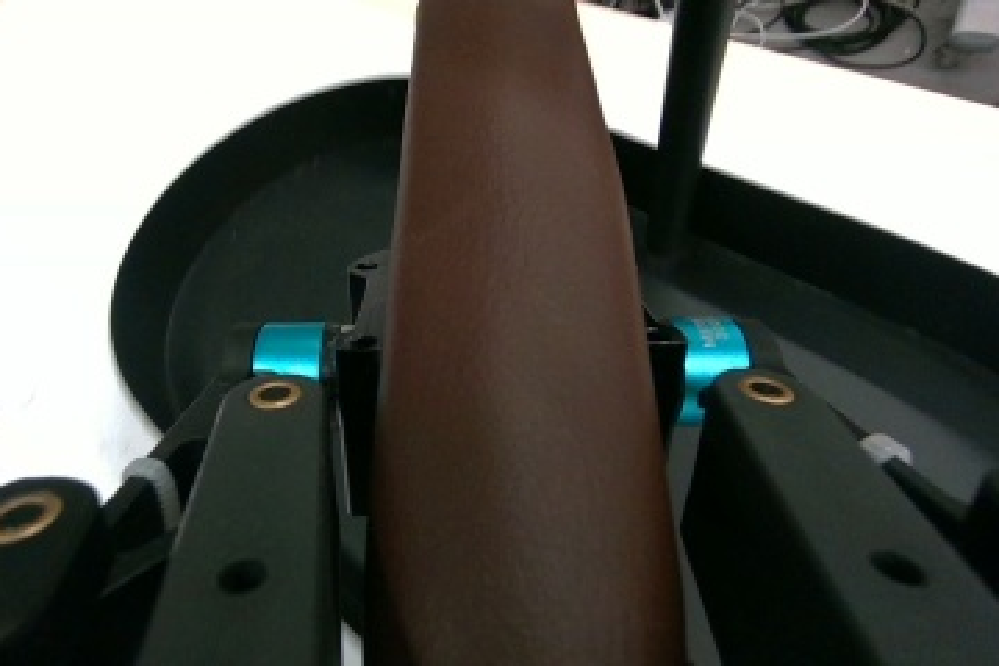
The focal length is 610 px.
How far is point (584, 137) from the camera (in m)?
0.087
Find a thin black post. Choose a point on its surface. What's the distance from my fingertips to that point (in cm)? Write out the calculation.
Where the fingertips would meet: pixel (485, 367), depth ≈ 11.2 cm
Thin black post: pixel (672, 187), depth ≈ 17.1 cm
Forward = object depth - fingertip depth = 17.1 - 11.2 = 5.9 cm
Right of the fingertips ≈ 5.8 cm
Down from the fingertips ≈ -4.8 cm
Straight-line distance = √(forward² + right² + down²) = √(5.9² + 5.8² + (-4.8)²) = 9.6 cm
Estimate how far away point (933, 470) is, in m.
0.147
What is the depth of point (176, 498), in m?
0.076
